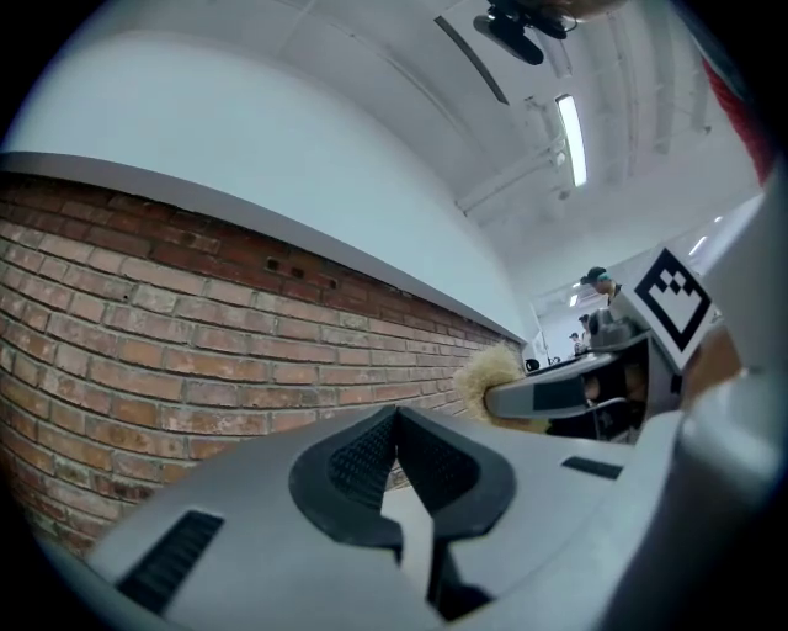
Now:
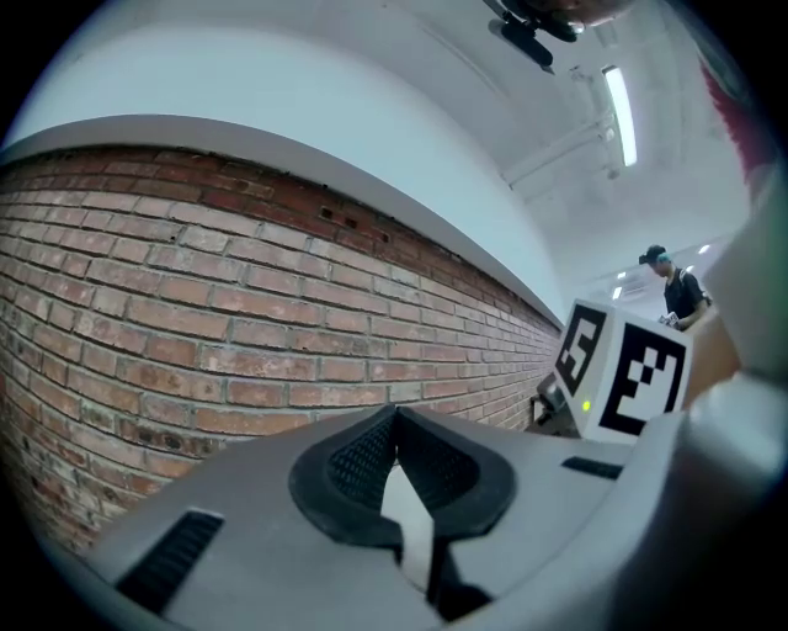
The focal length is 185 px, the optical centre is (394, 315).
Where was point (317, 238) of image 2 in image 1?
[262, 292]
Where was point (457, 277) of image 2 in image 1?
[408, 313]
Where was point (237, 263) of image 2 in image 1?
[186, 324]
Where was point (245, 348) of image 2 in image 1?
[200, 408]
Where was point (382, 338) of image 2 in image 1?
[331, 386]
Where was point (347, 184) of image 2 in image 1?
[291, 235]
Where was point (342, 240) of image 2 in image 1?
[288, 292]
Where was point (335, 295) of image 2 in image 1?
[282, 349]
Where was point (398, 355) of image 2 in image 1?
[348, 400]
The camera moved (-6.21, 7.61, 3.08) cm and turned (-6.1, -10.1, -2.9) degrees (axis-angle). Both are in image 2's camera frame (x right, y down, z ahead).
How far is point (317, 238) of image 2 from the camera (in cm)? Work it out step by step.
Same point in image 1: (262, 292)
Lens distortion: too large to triangulate
Depth ≈ 44.5 cm
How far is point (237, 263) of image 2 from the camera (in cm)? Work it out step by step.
Same point in image 1: (186, 324)
Lens distortion: too large to triangulate
Depth ≈ 32.5 cm
